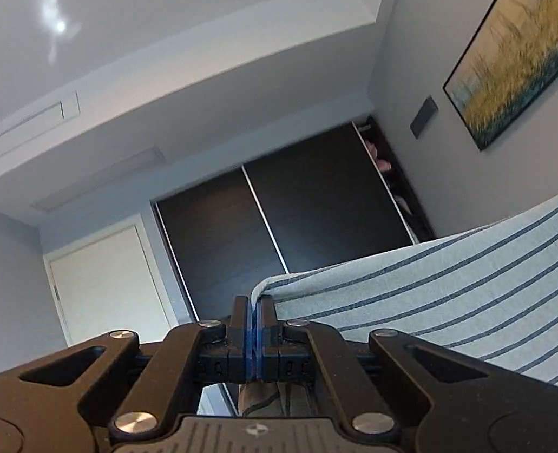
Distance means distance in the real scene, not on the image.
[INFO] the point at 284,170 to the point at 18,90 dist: 188 cm
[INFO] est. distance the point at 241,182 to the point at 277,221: 39 cm
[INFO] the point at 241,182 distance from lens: 288 cm
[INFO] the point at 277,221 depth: 282 cm
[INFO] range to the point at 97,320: 264 cm
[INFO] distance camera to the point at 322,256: 277 cm
